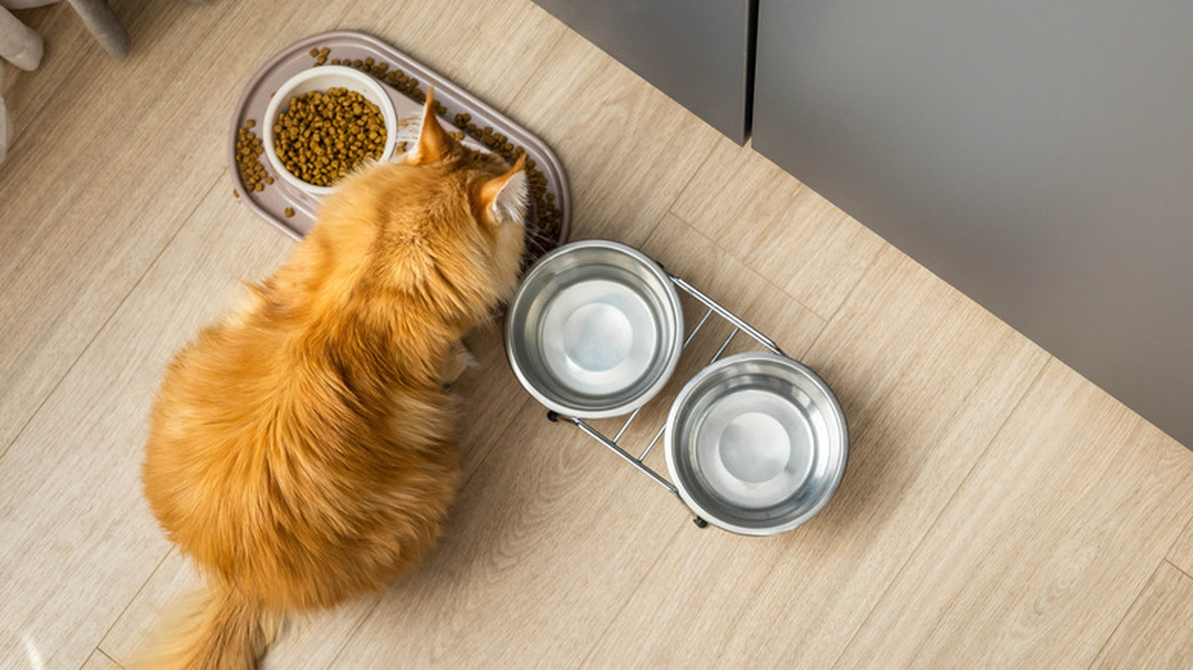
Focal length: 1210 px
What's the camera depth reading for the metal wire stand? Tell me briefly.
102.6 cm, roughly.

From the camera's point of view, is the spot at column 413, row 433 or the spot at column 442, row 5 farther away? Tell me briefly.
The spot at column 442, row 5 is the farther one.

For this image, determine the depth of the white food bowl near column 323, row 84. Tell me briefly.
Around 106.6 cm.

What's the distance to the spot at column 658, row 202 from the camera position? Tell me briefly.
I'd say 106.8 cm.

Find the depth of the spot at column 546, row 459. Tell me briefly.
Maybe 105.0 cm.

